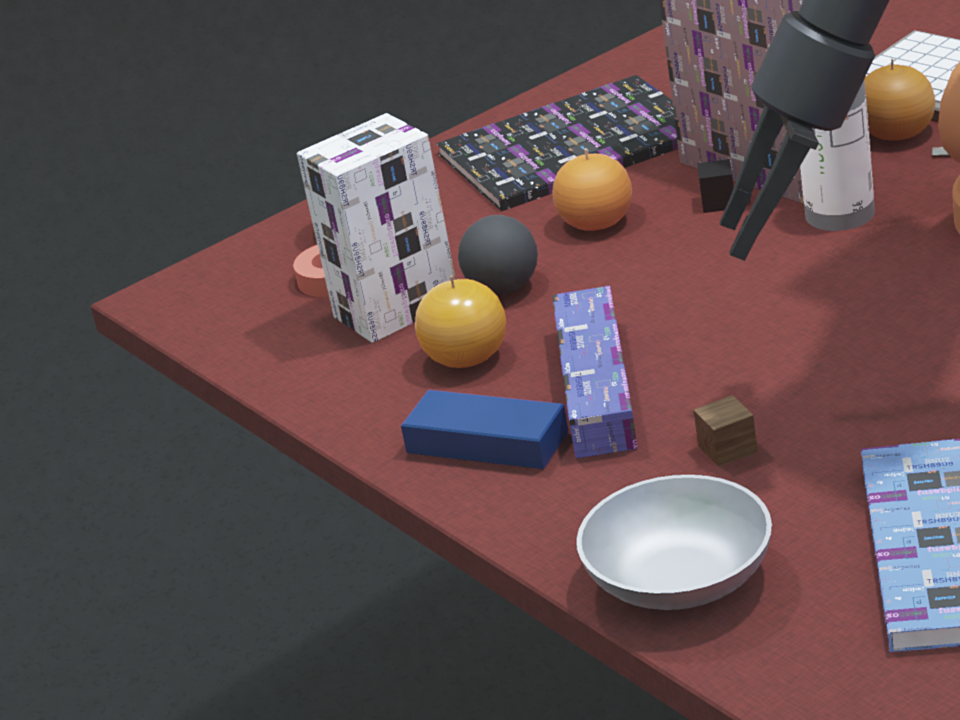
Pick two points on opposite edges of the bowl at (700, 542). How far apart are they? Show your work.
Physical size ≈ 13.0 cm
Endpoints: (577, 542), (769, 542)
Apparent size = 769 - 577 = 192 px
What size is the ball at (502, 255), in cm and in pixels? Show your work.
Physical size ≈ 6.5 cm
Endpoints: (463, 235), (533, 271)
Apparent size = √((533 - 463)² + (271 - 235)²) = 79 px
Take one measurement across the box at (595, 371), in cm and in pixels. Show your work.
Physical size ≈ 4.6 cm
Endpoints: (563, 376), (623, 367)
Apparent size = √((623 - 563)² + (376 - 367)²) = 61 px
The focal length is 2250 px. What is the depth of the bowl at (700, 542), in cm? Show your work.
Depth = focal length × physical size / apparent size = 2250 × 13.0 / 192 = 152.3 cm
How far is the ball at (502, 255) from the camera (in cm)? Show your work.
Depth = focal length × physical size / apparent size = 2250 × 6.5 / 79 = 185.1 cm
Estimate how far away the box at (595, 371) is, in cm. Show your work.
Depth = focal length × physical size / apparent size = 2250 × 4.6 / 61 = 169.7 cm
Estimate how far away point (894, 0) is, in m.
2.249
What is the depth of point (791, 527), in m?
1.543
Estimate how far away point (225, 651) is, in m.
2.636
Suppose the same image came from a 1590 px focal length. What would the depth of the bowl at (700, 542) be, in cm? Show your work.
Depth = focal length × physical size / apparent size = 1590 × 13.0 / 192 = 107.7 cm
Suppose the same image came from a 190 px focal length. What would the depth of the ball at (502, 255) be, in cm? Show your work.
Depth = focal length × physical size / apparent size = 190 × 6.5 / 79 = 15.6 cm
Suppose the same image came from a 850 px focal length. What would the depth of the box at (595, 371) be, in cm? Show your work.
Depth = focal length × physical size / apparent size = 850 × 4.6 / 61 = 64.1 cm
